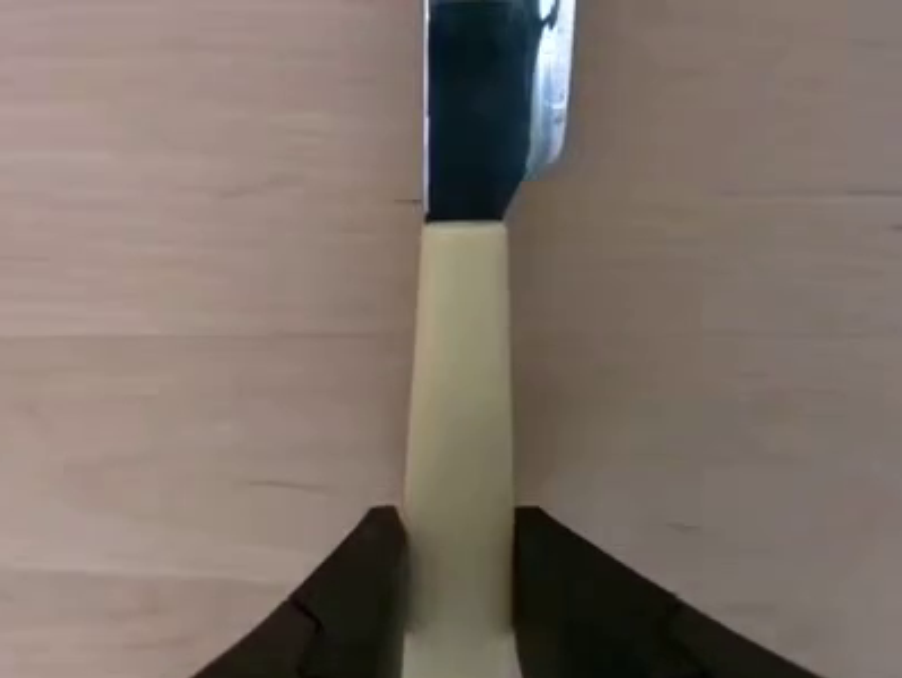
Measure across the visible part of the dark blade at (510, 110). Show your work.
Actual span ≈ 1.6 cm
Opposite edges: (428, 110), (568, 111)
Apparent span = √((568 - 428)² + (111 - 110)²) = 140 px
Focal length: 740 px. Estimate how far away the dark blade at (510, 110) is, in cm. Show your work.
Depth = focal length × actual span / apparent span = 740 × 1.6 / 140 = 8.5 cm
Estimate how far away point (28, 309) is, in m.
0.118
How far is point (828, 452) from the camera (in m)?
0.111
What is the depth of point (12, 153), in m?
0.106
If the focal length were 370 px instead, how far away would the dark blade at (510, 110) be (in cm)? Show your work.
Depth = focal length × actual span / apparent span = 370 × 1.6 / 140 = 4.2 cm
